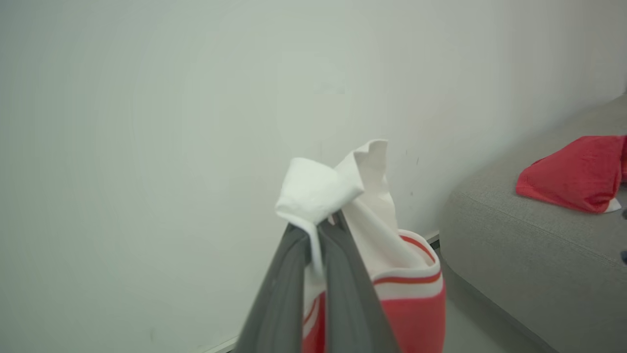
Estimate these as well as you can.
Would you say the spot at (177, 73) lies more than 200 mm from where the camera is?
Yes
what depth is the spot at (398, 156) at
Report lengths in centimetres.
63.2 cm
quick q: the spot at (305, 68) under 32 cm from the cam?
No
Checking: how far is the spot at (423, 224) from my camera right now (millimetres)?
748 mm
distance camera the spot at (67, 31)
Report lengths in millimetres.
337 mm
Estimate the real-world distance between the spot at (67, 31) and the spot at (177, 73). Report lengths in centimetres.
16.4 cm
